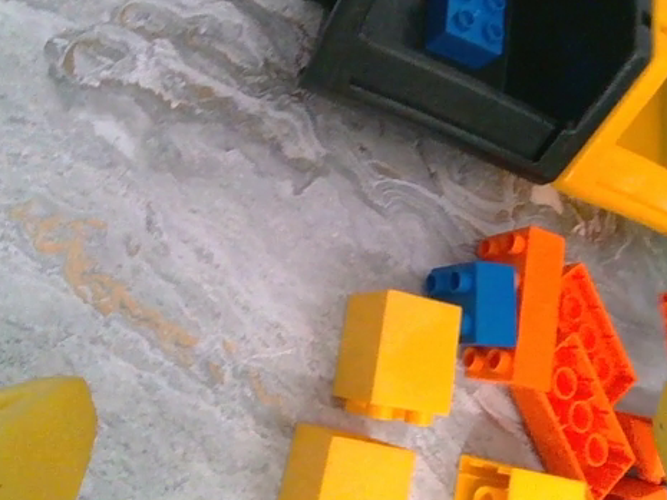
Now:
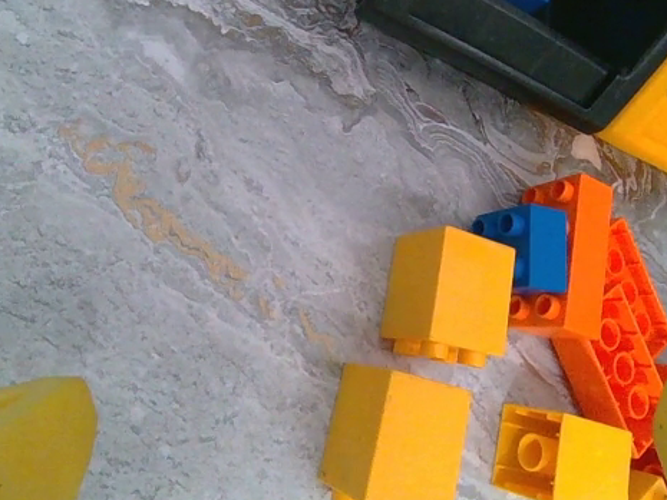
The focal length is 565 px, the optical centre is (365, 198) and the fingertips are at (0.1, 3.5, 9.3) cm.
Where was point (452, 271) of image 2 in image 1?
[394, 335]
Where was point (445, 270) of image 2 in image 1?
[387, 335]
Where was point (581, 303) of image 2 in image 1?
[531, 355]
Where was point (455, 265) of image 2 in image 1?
[397, 329]
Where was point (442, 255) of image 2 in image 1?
[384, 320]
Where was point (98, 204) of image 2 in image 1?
[48, 282]
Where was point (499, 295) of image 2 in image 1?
[444, 356]
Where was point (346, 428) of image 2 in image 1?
[296, 488]
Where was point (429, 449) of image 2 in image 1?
out of view
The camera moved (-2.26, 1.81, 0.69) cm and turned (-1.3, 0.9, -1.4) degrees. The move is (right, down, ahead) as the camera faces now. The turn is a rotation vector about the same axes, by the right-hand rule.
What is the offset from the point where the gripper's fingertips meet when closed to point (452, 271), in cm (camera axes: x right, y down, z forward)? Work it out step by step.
Match in image 1: (394, 335)
Lens distortion: small
With the camera's turn undone = (394, 335) rotated by (1.3, -0.9, 1.4) degrees = (382, 322)
Disparity in x = 382 - 452 = -70 px
Pixels from centre = 382 - 365 = 17 px
Depth = (focal length * move right - pixels from centre * move ahead) / disparity = (565 * (-2.26) - 17 * 0.69) / (-70) = (-1276.9 - 11.73) / (-70) = -1288.63 / (-70) = 18.4 cm
Right of the camera = (x - centre x) * depth / focal length = (452 - 365) * 18.4 / 565 = 2.8 cm
Down from the camera = (y - centre y) * depth / focal length = (271 - 198) * 18.4 / 565 = 2.4 cm
From the fingertips = (right, down, depth) - fingertips = (2.8, 2.4, 18.4) - (0.1, 3.5, 9.3) = (2.7, -1.1, 9.1) cm
Would closing now pinch that exact spot? no
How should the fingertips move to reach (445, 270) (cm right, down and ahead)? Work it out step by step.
Match in image 1: (387, 335)
Lens distortion: small
With the camera's turn undone = (387, 335) rotated by (1.3, -0.9, 1.4) degrees = (375, 322)
Disparity in x = 375 - 445 = -70 px
Pixels from centre = 375 - 365 = 10 px
Depth = (focal length * move right - pixels from centre * move ahead) / disparity = (565 * (-2.26) - 10 * 0.69) / (-70) = (-1276.9 - 6.9) / (-70) = -1283.8 / (-70) = 18.3 cm
Right of the camera = (x - centre x) * depth / focal length = (445 - 365) * 18.3 / 565 = 2.6 cm
Down from the camera = (y - centre y) * depth / focal length = (270 - 198) * 18.3 / 565 = 2.3 cm
From the fingertips = (right, down, depth) - fingertips = (2.6, 2.3, 18.3) - (0.1, 3.5, 9.3) = (2.5, -1.2, 9.0) cm
Would closing now pinch that exact spot? no
